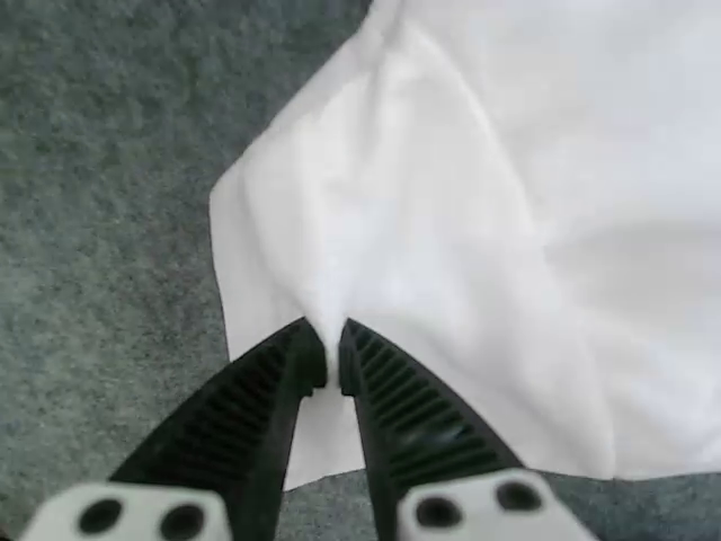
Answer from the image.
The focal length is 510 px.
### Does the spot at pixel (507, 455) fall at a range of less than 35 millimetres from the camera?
No

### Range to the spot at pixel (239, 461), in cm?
Looks like 8.6 centimetres.

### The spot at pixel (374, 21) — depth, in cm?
I'd say 11.2 centimetres.

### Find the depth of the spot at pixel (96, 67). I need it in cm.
11.9 centimetres or so.

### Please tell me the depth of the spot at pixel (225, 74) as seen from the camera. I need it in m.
About 0.119 metres from the camera.

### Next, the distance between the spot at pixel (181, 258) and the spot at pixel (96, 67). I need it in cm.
Looks like 5.1 centimetres.

